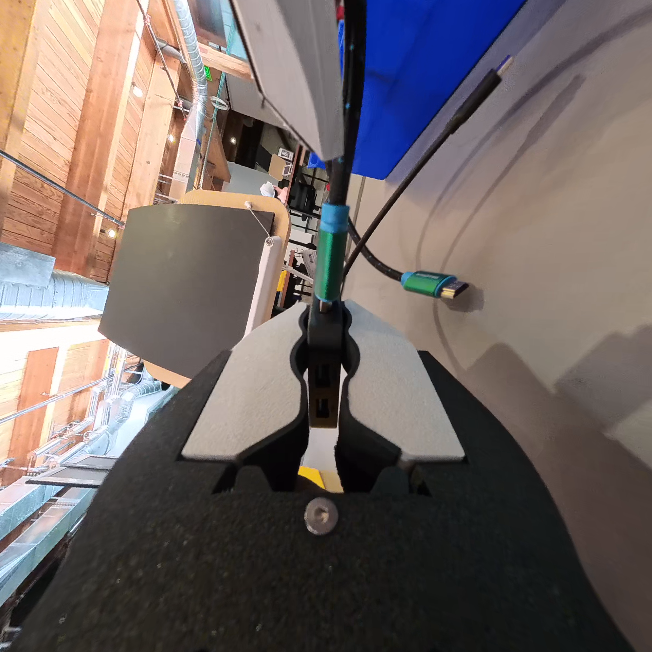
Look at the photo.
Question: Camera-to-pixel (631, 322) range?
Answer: approx. 8.8 cm

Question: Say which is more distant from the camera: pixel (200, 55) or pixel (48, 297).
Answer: pixel (200, 55)

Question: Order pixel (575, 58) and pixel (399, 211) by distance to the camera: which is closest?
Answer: pixel (575, 58)

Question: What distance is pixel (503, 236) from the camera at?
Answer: approx. 14.7 cm

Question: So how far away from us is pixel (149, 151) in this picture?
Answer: approx. 460.7 cm

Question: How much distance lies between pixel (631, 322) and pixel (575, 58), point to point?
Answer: approx. 13.2 cm

